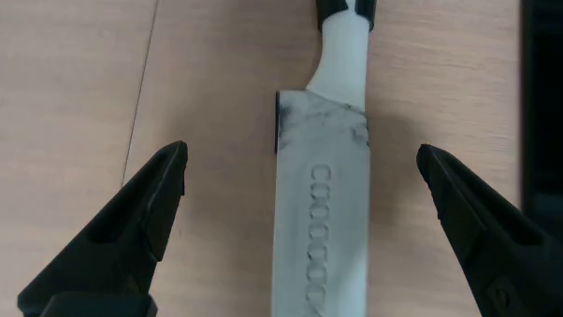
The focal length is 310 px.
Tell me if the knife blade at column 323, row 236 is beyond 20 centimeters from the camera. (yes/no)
no

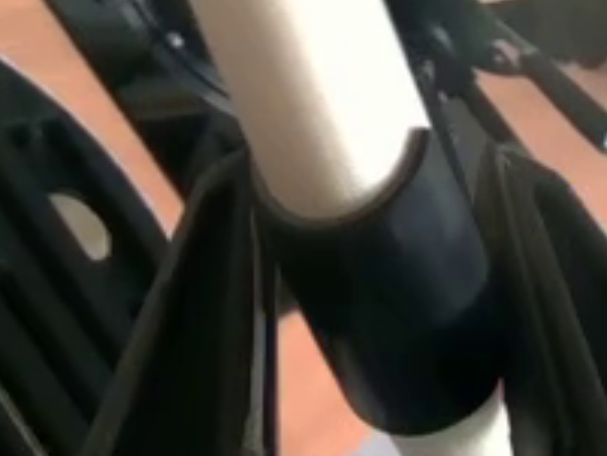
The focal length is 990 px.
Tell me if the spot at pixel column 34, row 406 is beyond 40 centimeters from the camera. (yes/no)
no

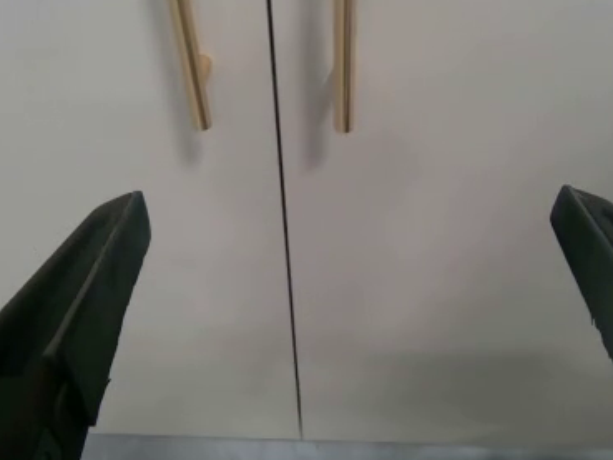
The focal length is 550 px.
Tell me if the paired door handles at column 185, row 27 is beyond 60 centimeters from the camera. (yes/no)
no

